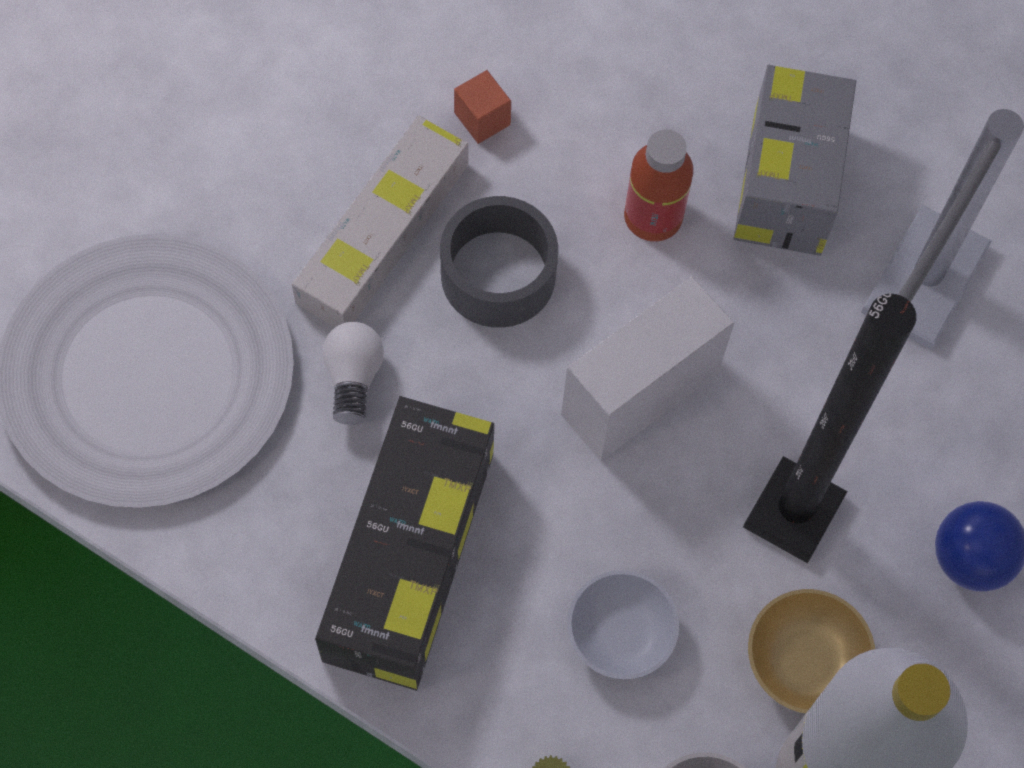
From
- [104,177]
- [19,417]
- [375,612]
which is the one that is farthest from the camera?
[104,177]

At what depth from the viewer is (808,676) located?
4.561 ft

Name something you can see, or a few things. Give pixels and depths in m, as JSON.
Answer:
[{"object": "bowl", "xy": [804, 645], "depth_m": 1.399}]

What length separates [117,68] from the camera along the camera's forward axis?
5.174ft

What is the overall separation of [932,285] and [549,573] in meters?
0.384

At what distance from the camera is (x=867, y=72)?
1.591 meters

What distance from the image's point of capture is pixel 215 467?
143.1 cm

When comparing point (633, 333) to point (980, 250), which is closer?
point (633, 333)

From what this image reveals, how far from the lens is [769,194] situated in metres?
1.458

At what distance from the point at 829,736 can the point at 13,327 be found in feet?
2.336

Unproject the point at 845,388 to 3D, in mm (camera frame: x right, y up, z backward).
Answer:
(209, -3, -1187)

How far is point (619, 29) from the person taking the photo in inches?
63.06

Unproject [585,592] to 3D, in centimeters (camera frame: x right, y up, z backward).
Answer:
(5.4, -15.3, -139.2)

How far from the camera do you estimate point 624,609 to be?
1407 mm

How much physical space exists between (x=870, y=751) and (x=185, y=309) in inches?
25.95

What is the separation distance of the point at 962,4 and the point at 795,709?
25.27 inches

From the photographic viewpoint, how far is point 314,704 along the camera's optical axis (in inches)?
87.77

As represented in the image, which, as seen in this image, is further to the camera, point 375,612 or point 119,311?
point 119,311
